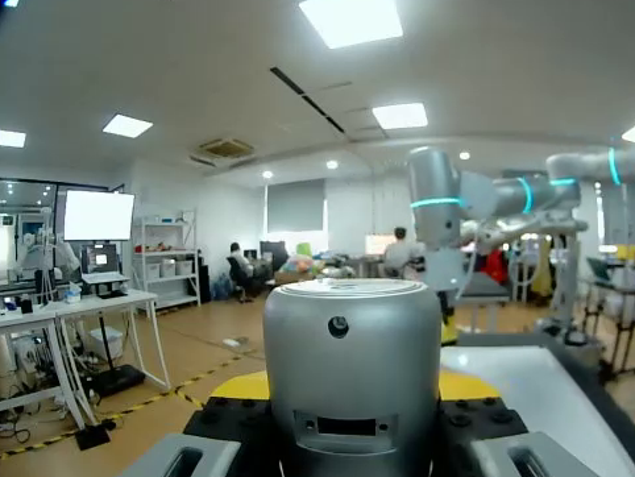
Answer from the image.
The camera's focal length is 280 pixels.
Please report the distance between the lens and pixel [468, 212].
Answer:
0.52m
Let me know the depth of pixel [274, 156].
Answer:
4.66m
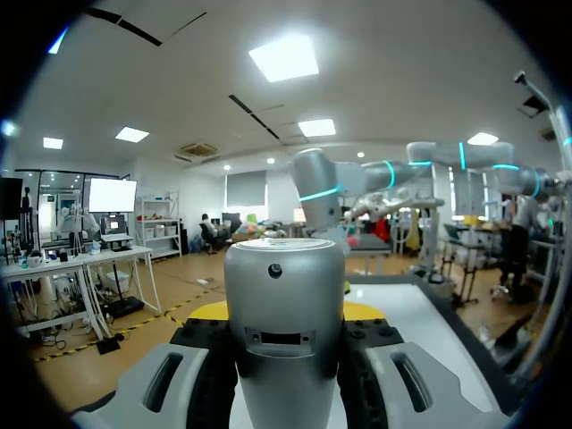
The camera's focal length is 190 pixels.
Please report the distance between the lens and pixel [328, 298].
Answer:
0.07m
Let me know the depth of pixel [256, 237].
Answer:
2.36m
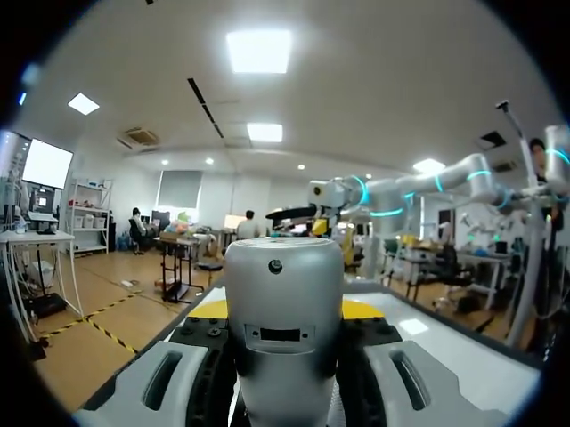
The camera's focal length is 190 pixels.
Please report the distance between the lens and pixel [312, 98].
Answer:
2.07m
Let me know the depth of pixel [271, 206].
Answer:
5.02m
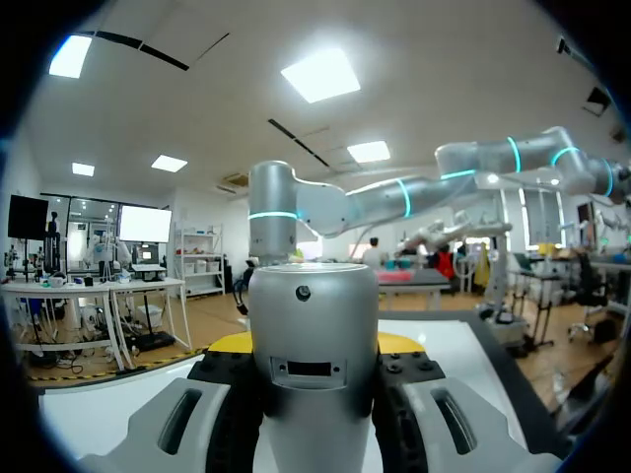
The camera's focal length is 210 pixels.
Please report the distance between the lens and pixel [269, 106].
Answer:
1.97m
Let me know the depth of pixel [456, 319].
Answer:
0.55m
